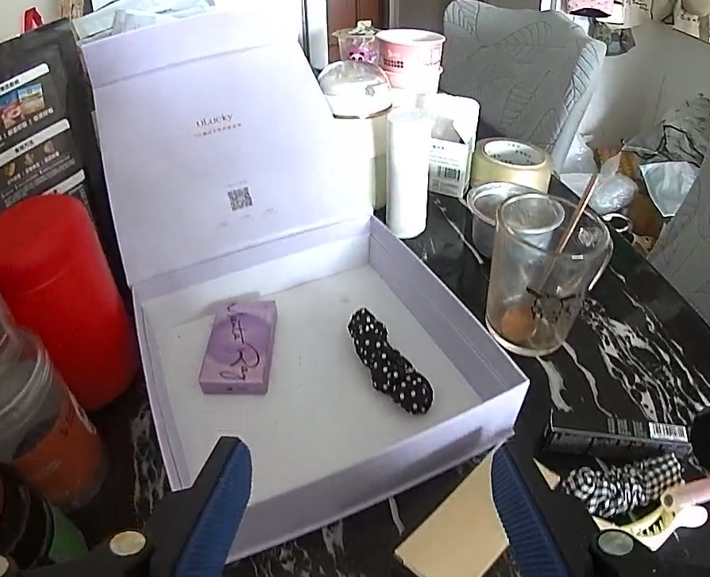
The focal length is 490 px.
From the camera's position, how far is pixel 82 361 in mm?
305

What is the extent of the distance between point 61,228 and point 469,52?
2.734 ft

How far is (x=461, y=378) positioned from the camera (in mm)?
358

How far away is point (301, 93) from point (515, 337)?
30.7 centimetres

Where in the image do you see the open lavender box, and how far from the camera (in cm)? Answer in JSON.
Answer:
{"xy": [496, 410], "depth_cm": 28.6}

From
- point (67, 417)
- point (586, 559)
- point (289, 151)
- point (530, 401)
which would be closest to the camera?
point (586, 559)

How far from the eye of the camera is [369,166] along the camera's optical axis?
49.4 cm

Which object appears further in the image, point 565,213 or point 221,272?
point 221,272

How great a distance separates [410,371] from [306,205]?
17.4 centimetres

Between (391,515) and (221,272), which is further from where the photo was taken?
(221,272)

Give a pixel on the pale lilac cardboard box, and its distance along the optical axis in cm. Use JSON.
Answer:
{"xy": [242, 132], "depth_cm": 42.8}

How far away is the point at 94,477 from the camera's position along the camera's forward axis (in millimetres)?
282

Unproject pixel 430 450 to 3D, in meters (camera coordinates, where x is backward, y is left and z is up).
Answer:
(-0.274, -0.044, -0.095)

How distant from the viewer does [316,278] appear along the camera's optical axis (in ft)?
1.475

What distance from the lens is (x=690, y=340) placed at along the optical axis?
383mm

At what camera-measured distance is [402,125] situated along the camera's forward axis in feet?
1.425

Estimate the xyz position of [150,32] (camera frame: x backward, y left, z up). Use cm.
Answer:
(-39.1, 19.5, 24.8)

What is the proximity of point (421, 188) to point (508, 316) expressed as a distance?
0.182 metres

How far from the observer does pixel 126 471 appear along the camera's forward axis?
0.301m
